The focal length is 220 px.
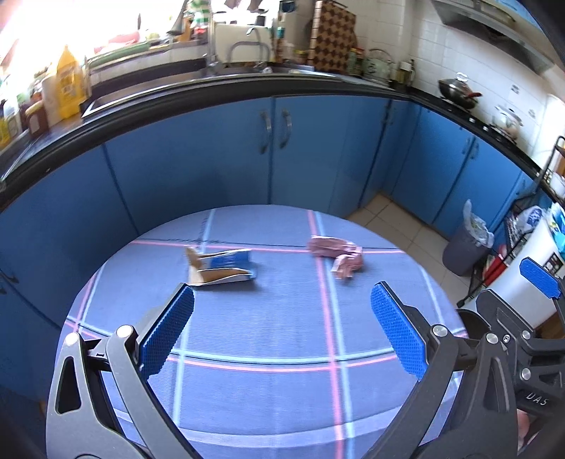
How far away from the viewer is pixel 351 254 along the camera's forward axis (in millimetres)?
284

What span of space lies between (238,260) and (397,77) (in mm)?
1721

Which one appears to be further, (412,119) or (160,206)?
(412,119)

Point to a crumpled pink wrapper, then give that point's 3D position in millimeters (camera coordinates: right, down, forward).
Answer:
(339, 253), at (79, 36, 290)

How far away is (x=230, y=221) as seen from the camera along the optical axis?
333 mm

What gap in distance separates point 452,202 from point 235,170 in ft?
4.351

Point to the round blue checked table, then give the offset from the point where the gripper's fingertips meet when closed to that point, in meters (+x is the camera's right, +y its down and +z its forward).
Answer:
(268, 353), offset (-0.013, 0.098, 0.071)

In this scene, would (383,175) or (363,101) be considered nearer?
(363,101)

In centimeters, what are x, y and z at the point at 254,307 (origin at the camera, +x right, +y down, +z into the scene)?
(-3.2, 9.3, 23.9)

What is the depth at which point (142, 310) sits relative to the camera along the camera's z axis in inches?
8.44

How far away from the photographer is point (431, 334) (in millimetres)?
61

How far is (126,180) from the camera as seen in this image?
1.034 feet

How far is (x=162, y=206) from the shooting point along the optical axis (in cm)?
40.5

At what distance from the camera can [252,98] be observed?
406mm

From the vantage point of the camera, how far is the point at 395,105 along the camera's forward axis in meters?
0.866

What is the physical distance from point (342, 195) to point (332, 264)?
2.605ft

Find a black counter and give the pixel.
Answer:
[212, 95]

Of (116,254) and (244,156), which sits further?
(244,156)

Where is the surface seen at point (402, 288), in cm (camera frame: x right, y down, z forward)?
(17.0, 8.6, 26.6)

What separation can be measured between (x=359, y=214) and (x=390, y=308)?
1318 millimetres
